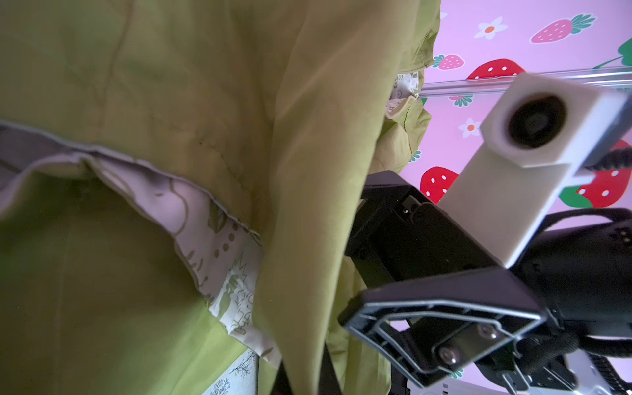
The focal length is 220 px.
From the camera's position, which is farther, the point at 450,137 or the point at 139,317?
the point at 450,137

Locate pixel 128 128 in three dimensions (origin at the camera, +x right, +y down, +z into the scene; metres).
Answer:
(-0.049, -0.020, 0.061)

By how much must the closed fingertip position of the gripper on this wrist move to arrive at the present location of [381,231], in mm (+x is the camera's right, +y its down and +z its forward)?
(54, -35, 63)

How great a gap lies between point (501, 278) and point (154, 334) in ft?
0.48

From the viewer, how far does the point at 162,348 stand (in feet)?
0.29

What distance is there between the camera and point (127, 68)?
62 mm

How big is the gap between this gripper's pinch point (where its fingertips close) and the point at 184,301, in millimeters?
54

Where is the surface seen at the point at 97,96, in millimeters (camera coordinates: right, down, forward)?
(-55, -27, 57)

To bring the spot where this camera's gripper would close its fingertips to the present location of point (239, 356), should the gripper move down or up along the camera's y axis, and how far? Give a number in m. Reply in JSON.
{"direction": "down", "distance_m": 0.053}

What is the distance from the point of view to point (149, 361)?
8.6 centimetres

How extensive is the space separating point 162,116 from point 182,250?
0.04 m

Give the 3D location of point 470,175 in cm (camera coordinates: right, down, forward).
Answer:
(9.5, -1.7, 12.9)

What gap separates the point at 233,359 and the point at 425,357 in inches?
4.93

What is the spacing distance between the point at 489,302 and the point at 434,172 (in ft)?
2.54

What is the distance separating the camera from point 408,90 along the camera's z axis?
417 mm

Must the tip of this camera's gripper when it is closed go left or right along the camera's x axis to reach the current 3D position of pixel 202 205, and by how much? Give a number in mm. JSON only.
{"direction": "left", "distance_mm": 38}

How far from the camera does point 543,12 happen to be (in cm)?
48.2

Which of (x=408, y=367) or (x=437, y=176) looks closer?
(x=408, y=367)

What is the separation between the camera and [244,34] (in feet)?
0.33

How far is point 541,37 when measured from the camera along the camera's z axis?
21.01 inches

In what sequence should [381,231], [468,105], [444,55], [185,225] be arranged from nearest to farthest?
[185,225] < [381,231] < [444,55] < [468,105]

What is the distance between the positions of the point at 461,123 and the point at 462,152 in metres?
0.09

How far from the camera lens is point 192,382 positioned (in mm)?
125

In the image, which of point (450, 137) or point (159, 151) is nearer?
point (159, 151)

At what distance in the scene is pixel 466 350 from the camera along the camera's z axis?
10.2cm

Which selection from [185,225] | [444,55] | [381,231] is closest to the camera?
[185,225]
